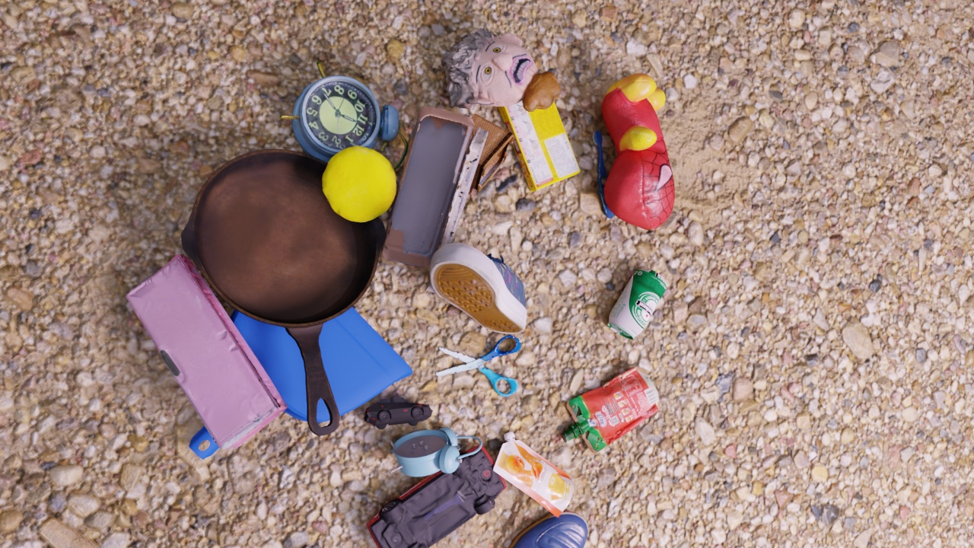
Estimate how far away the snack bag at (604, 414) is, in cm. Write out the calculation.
Endpoints: (562, 436), (656, 388)
True size ≈ 15.5 cm
Apparent size = √((656 - 562)² + (436 - 388)²) = 106 px
Focal length ≈ 700 px
Depth = focal length · true size / apparent size = 700 · 15.5 / 106 = 102.4 cm
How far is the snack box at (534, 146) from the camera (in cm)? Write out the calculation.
Endpoints: (519, 101), (552, 184)
True size ≈ 12.7 cm
Apparent size = √((552 - 519)² + (184 - 101)²) = 89 px
Depth = focal length · true size / apparent size = 700 · 12.7 / 89 = 99.9 cm
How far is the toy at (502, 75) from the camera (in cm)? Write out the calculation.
Endpoints: (444, 70), (556, 78)
True size ≈ 15.1 cm
Apparent size = √((556 - 444)² + (78 - 70)²) = 112 px
Depth = focal length · true size / apparent size = 700 · 15.1 / 112 = 94.4 cm
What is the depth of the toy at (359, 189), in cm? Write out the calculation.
Endpoints: (359, 145), (359, 223)
True size ≈ 9.8 cm
Apparent size = 223 - 145 = 78 px
Depth = focal length · true size / apparent size = 700 · 9.8 / 78 = 87.9 cm
